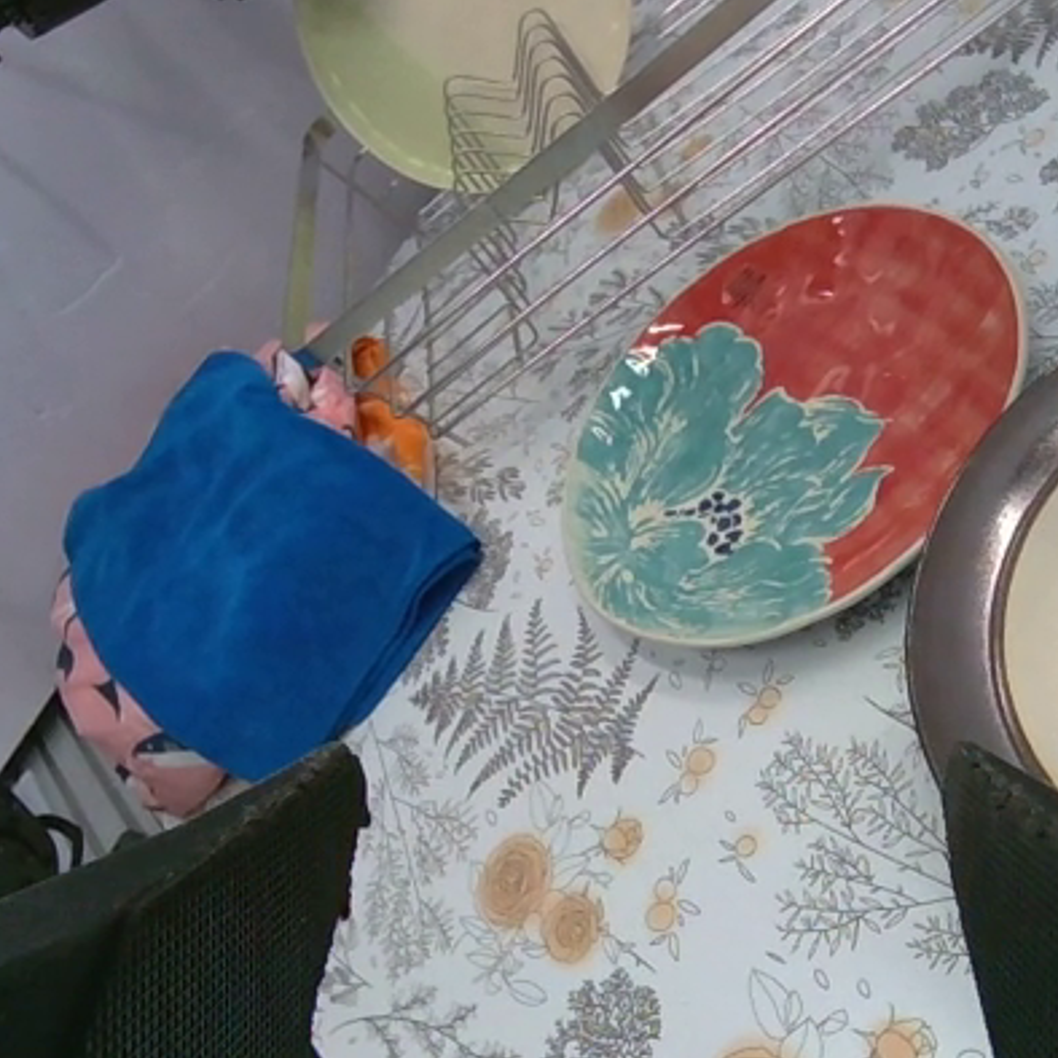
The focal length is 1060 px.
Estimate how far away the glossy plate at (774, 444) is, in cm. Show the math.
Real size ≈ 21.1 cm
Edges: (657, 637), (917, 210)
Size in pixels = √((917 − 657)² + (637 − 210)²) = 500 px
Distance from the camera = focal length × real size ÷ size in pixels = 1060 × 21.1 ÷ 500 = 44.7 cm
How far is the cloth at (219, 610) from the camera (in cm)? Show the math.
Real size ≈ 17.6 cm
Edges: (142, 704), (357, 446)
Size in pixels = √((357 − 142)² + (704 − 446)²) = 336 px
Distance from the camera = focal length × real size ÷ size in pixels = 1060 × 17.6 ÷ 336 = 55.5 cm
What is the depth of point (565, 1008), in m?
0.397
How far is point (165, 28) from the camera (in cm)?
70.1
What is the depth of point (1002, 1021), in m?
0.123
